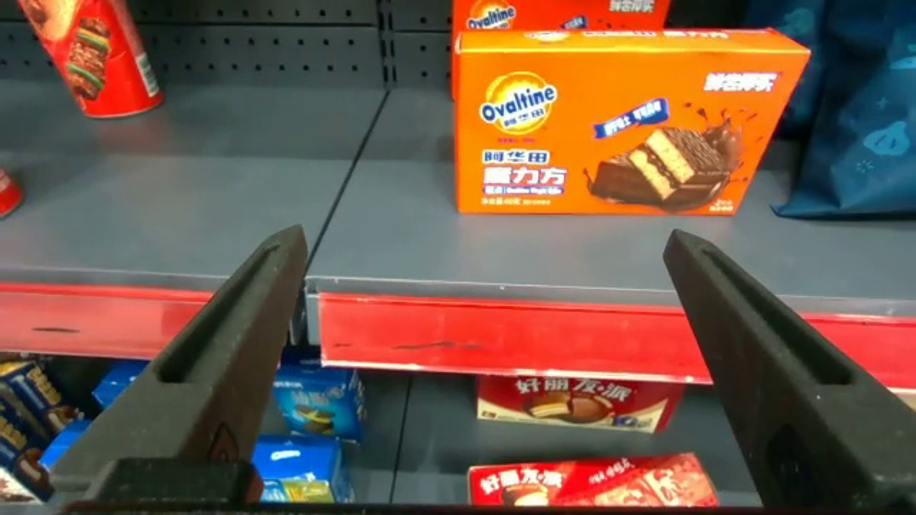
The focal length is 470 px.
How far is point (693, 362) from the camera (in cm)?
25.3
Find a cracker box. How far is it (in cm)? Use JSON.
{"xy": [558, 401], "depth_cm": 66.1}
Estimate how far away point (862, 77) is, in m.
0.299
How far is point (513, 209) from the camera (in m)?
0.309
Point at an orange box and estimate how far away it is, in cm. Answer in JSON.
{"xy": [616, 122], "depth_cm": 27.5}
